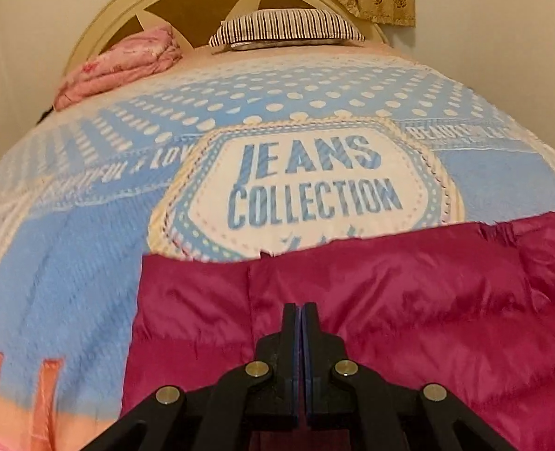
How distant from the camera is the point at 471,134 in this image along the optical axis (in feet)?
1.233

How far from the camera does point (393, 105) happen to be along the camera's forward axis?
0.470m

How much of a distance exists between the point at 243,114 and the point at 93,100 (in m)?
0.754

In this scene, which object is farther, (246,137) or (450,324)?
(246,137)

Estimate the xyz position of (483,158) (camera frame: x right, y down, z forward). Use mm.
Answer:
(287, -99, 321)

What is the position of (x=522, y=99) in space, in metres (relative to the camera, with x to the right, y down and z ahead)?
(1.272, -0.692, 0.991)

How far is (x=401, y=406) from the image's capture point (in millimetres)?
61

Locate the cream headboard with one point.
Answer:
(106, 17)

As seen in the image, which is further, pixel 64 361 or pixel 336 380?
pixel 64 361

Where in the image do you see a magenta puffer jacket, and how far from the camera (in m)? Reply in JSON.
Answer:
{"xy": [431, 311], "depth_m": 0.129}

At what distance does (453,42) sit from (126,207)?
76.46 inches

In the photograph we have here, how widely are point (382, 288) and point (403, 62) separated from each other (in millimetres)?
941

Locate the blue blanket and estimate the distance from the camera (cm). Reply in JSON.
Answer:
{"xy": [82, 241], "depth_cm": 26.2}

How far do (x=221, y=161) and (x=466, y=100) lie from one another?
1.879 ft

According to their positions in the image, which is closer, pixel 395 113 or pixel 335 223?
pixel 335 223

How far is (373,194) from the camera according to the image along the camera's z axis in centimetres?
28.1

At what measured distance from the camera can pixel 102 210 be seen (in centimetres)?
29.9

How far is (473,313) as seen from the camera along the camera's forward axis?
5.02 inches

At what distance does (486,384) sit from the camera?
0.094 m

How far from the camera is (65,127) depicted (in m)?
0.634

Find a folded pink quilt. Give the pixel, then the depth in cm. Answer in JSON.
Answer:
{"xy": [123, 60], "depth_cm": 88.8}

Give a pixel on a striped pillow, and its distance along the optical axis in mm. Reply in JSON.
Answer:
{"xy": [288, 25], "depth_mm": 982}
